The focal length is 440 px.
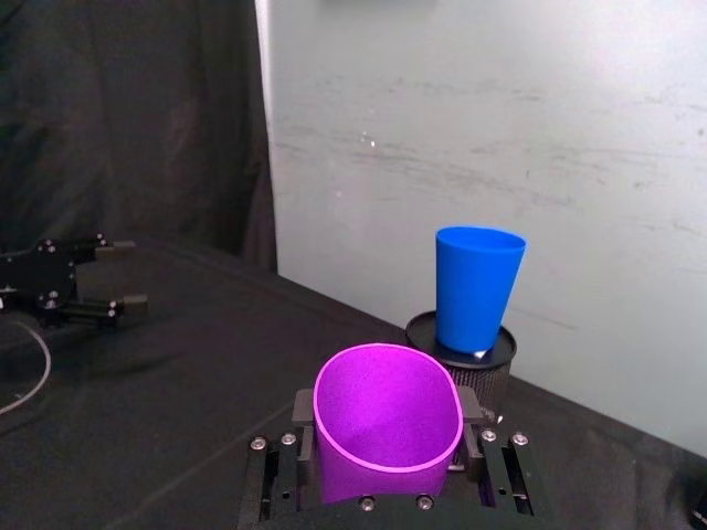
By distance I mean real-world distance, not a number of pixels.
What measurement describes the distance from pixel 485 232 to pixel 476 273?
0.062 m

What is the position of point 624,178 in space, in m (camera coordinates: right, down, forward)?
(0.360, -0.116, 0.572)

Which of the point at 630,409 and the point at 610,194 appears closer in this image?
the point at 610,194

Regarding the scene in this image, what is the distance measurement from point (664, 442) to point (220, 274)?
0.577 m

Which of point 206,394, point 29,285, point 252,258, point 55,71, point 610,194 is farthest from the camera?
point 252,258

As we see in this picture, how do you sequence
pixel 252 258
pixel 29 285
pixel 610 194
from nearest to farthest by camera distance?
1. pixel 29 285
2. pixel 610 194
3. pixel 252 258

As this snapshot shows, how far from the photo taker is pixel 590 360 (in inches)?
26.20

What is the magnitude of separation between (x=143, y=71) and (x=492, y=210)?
665 millimetres

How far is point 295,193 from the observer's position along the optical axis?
40.58 inches

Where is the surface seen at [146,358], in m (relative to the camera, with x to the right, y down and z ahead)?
(-0.216, 0.097, 0.454)

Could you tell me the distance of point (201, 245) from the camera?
78.3 centimetres

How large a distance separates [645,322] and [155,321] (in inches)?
25.67

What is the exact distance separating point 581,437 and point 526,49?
1.706ft

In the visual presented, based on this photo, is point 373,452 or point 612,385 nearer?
point 373,452

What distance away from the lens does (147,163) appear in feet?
2.734

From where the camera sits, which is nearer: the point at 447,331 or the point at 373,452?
the point at 373,452

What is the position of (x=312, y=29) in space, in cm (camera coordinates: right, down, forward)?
(-8.2, -47.9, 87.3)

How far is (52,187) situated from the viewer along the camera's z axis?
2.446 ft

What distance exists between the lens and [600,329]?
0.643 metres

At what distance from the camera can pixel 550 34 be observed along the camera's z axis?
1.935 ft

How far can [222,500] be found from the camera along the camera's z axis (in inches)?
11.76

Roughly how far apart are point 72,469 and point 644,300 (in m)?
0.675

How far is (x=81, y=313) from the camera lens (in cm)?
34.6
